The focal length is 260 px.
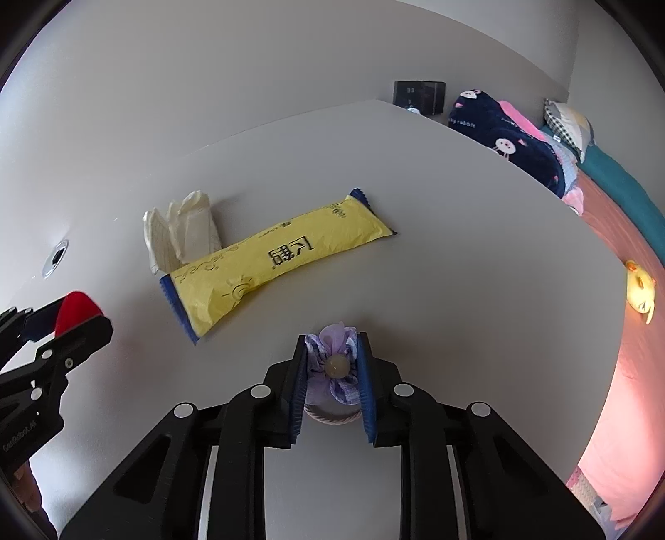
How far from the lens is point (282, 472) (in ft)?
0.303

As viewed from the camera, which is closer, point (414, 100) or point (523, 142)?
point (523, 142)

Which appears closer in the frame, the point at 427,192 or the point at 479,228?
the point at 479,228

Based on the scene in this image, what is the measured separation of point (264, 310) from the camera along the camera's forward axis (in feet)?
0.468

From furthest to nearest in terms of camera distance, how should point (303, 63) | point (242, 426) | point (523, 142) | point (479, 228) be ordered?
1. point (523, 142)
2. point (303, 63)
3. point (479, 228)
4. point (242, 426)

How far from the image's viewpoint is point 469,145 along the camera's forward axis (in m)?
0.275

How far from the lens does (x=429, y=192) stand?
0.672 feet

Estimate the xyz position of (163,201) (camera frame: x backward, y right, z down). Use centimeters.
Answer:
(-21.7, -17.7, -8.3)

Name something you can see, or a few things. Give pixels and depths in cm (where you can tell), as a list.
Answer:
- yellow wrapper [274, 260]: 13.2 cm
- purple fabric flower hair tie [333, 366]
- bed [624, 233]
- crumpled white glove [183, 239]: 14.8 cm

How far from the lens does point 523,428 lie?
3.68 inches

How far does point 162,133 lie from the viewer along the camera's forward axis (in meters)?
0.237

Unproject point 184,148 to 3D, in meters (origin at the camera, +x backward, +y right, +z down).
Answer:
(-0.273, -0.202, -0.180)

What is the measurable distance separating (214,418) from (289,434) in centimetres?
2.7

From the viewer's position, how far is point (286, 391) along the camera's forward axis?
0.079 m

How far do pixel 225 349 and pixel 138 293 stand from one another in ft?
0.306

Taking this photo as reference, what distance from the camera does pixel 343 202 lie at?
166mm

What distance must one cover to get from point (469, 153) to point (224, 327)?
12.62 inches

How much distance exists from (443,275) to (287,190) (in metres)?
0.144
